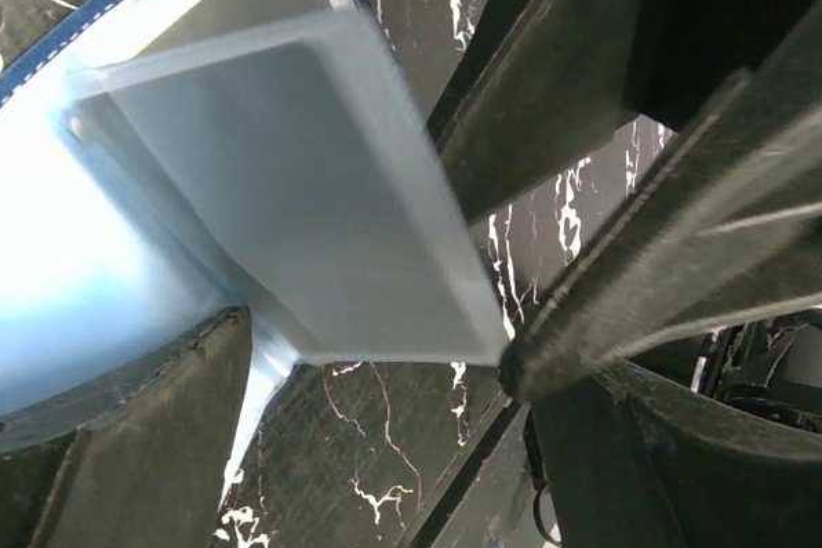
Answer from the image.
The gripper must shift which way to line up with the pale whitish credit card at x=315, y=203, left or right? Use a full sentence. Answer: From the hand's current position, the pale whitish credit card at x=315, y=203 is to the left.
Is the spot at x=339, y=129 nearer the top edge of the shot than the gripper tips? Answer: Yes.
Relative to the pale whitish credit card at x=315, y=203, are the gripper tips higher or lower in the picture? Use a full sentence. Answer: In the picture, the gripper tips appear lower than the pale whitish credit card at x=315, y=203.
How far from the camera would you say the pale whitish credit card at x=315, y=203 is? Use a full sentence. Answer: The pale whitish credit card at x=315, y=203 sits 101 millimeters from the camera.
